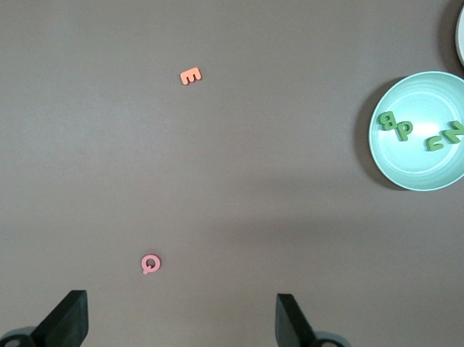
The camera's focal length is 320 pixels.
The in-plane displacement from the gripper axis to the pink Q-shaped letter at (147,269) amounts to 8.8 centimeters left and 11.6 centimeters down.
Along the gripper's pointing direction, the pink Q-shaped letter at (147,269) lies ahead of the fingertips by 39.4 centimeters.
